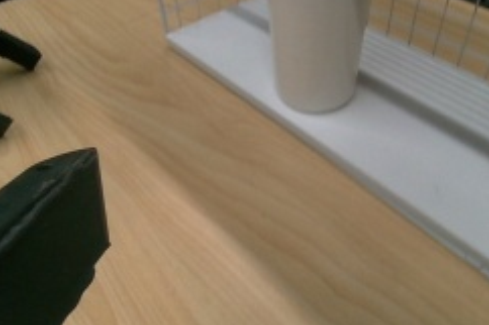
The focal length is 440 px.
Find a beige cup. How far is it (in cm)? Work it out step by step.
Position in the image: (316, 31)
Opposite edges: (271, 31), (364, 31)
Apparent size = 364 - 271 = 93 px
Real size: about 6.3 cm
Depth = focal length * real size / apparent size = 440 * 6.3 / 93 = 29.8 cm
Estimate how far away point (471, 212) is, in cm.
26.9
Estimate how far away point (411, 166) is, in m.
0.30
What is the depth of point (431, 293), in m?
0.25
